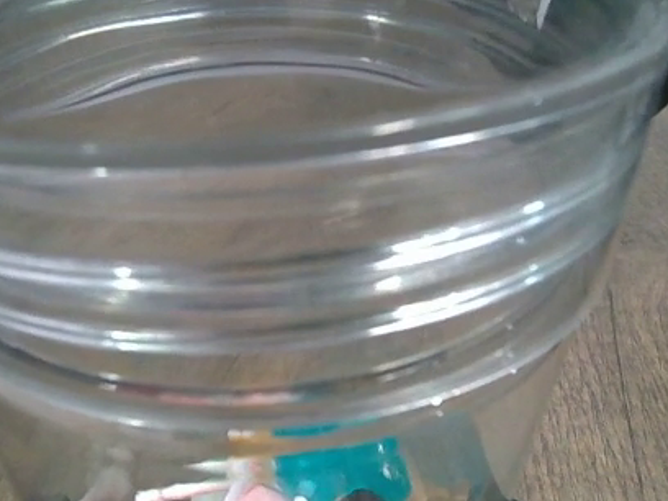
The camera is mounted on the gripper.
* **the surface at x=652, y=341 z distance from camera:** 20.3 centimeters
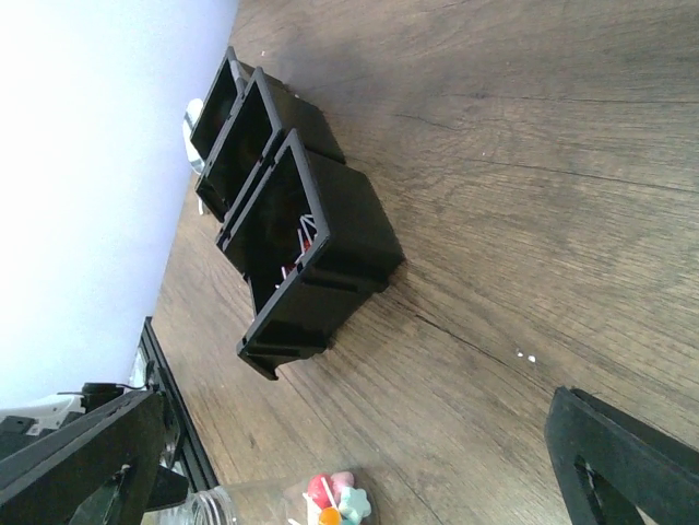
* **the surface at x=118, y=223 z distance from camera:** 85.6 centimeters
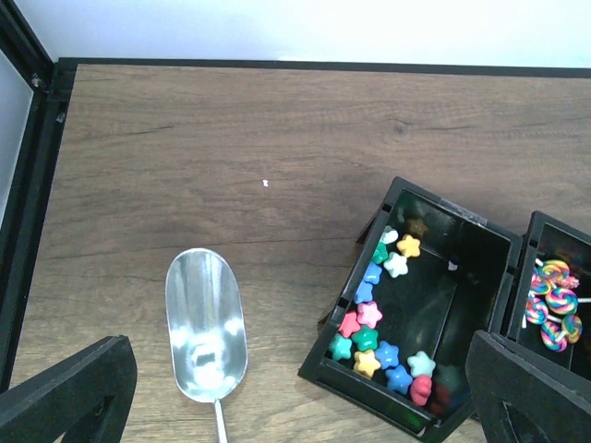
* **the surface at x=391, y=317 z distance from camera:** 34.0 centimeters
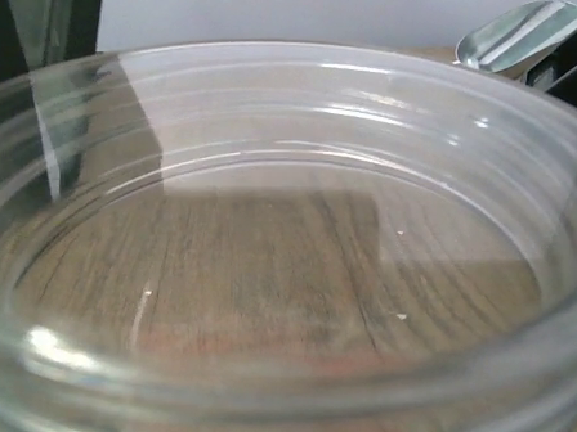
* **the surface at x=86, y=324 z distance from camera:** 20.3 centimeters
